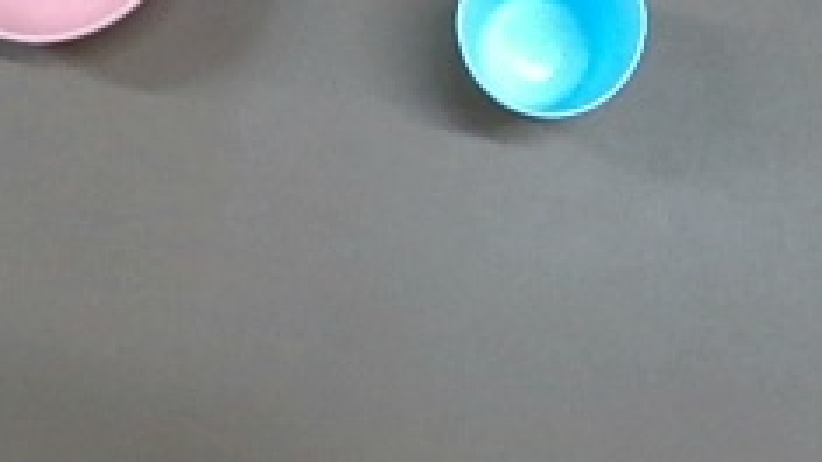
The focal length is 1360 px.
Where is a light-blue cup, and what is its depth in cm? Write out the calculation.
Pixel: (547, 1)
Opposite edges: (456, 22), (645, 22)
Size in the image = 645 - 456 = 189 px
True size ≈ 8.2 cm
Distance from the camera = focal length × true size / size in the image = 1360 × 8.2 / 189 = 59.0 cm
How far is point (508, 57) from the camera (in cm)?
61.9
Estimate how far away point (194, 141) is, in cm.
63.1
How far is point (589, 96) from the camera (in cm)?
59.9
